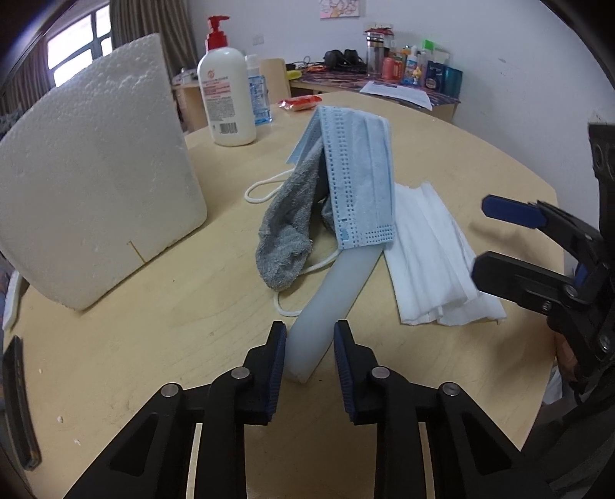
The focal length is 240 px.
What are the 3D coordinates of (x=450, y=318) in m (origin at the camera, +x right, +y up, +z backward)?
(0.088, -0.032, -0.126)

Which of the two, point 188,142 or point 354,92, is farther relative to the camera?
point 354,92

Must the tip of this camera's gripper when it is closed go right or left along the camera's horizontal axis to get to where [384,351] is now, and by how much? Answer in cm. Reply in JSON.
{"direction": "right", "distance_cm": 4.1}

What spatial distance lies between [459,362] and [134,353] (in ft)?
0.673

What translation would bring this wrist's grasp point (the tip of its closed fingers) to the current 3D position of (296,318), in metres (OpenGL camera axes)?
(-0.007, 0.006, 0.002)

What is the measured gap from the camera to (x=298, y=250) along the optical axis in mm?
133

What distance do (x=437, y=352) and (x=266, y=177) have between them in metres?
0.214

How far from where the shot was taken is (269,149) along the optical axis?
0.270m

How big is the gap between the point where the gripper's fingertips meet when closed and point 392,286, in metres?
0.060

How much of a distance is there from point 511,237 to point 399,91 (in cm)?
64.6

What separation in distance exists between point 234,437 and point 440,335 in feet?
0.404

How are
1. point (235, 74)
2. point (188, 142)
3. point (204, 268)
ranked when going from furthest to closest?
1. point (188, 142)
2. point (235, 74)
3. point (204, 268)

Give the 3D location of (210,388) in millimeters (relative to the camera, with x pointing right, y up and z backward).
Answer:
(-33, -41, -67)

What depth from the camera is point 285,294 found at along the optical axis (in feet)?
0.475

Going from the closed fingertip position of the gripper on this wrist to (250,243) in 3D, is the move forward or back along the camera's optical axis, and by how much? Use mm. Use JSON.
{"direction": "forward", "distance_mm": 41}

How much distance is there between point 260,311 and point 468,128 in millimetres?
1168

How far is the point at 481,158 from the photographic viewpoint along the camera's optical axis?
0.916ft

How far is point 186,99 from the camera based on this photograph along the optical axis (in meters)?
1.595

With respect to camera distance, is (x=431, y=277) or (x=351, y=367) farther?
(x=431, y=277)

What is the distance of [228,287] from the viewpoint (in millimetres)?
149

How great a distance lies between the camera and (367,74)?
78.0 cm

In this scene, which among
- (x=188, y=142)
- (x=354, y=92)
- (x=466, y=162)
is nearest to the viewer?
(x=466, y=162)

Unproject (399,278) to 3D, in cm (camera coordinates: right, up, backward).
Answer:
(5.6, -0.7, -14.0)

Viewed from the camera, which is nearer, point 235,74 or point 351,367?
point 351,367

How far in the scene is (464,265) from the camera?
0.137 meters

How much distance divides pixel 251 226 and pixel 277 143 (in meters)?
0.165

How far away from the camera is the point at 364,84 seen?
598mm
